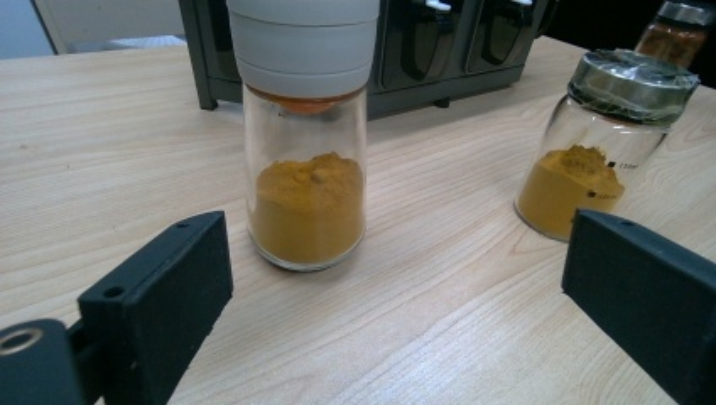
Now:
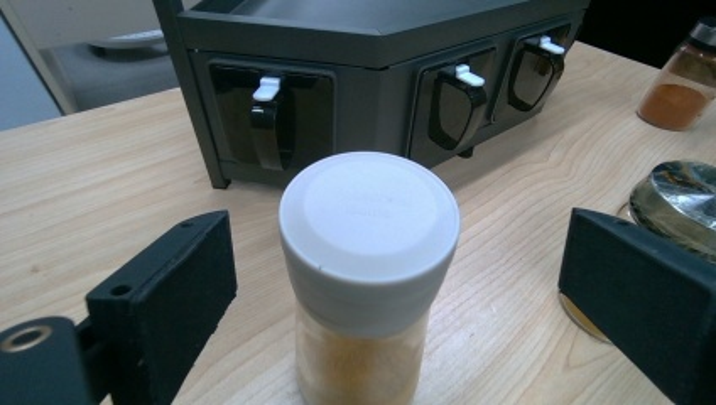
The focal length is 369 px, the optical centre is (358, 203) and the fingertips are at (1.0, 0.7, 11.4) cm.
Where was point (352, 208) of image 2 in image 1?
out of view
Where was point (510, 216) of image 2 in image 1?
[477, 149]
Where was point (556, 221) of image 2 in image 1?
[521, 156]
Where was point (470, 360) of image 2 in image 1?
[419, 239]
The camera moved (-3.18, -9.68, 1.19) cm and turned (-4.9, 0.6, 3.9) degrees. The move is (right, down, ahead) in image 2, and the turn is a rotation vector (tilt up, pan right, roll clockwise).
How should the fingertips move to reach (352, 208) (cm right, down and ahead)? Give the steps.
Match in image 1: out of view, so can't triangulate
Depth ≈ 12.0 cm
Right of the camera = (x − centre x) × depth ÷ focal length = (352 − 358) × 12.0 ÷ 369 = -0.2 cm
Down from the camera = (y − centre y) × depth ÷ focal length = (208 − 203) × 12.0 ÷ 369 = 0.2 cm
Offset = (right, down, depth) − fingertips = (-0.2, 0.2, 12.0) − (1.0, 0.7, 11.4) = (-1.2, -0.5, 0.6) cm
Would the fingertips close on that exact spot? maybe
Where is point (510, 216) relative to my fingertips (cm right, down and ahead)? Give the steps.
Match in image 1: (477, 149)
Lens distortion: small
Without the rotation = (477, 149) rotated by (4.9, -0.6, -3.9) degrees = (470, 109)
Parallax in y = 109 − 216 = -107 px
Pixels from centre = 109 − 203 = -94 px
Depth = (focal length × move down − pixels from centre × move ahead) ÷ parallax = (369 × (-9.68) − (-94) × 1.19) ÷ (-107) = (-3571.92 − (-111.86)) ÷ (-107) = -3460.06 ÷ (-107) = 32.3 cm
Right of the camera = (x − centre x) × depth ÷ focal length = (510 − 358) × 32.3 ÷ 369 = 13.3 cm
Down from the camera = (y − centre y) × depth ÷ focal length = (216 − 203) × 32.3 ÷ 369 = 1.1 cm
Offset = (right, down, depth) − fingertips = (13.3, 1.1, 32.3) − (1.0, 0.7, 11.4) = (12.3, 0.4, 20.9) cm
Would the fingertips close on that exact spot? no
